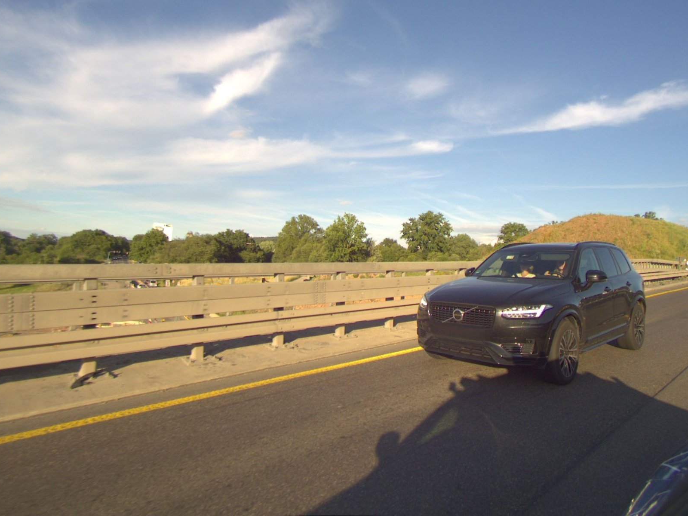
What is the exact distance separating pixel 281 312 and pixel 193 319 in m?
1.38

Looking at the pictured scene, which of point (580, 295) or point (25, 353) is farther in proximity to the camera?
point (25, 353)

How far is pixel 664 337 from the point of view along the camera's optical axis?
8087mm

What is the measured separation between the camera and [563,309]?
514 centimetres

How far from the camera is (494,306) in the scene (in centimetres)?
531

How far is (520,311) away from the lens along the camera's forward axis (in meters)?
5.13

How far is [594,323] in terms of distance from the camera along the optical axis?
18.8 feet

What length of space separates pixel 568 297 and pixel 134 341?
156 ft

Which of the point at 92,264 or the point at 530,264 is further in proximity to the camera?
the point at 530,264

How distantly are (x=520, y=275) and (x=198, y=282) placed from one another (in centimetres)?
465

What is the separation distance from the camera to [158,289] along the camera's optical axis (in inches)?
205

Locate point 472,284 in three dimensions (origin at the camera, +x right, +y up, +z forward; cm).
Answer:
(173, -35, 580)

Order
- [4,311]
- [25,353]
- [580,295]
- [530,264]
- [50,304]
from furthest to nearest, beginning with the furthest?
[50,304] → [4,311] → [25,353] → [530,264] → [580,295]

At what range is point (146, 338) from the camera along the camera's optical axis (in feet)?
125

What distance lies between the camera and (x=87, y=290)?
4.79 m

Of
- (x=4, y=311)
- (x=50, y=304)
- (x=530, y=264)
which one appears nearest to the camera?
(x=530, y=264)

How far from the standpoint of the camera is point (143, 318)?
511 cm

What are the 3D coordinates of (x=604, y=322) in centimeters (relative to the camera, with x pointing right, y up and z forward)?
(357, -85, 595)

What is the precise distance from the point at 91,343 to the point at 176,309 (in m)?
47.9

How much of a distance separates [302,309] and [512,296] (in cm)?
310

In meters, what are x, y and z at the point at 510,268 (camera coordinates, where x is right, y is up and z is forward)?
(2.96, -0.18, 7.69)

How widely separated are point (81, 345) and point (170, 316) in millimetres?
48076

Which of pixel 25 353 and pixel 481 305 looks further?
pixel 25 353
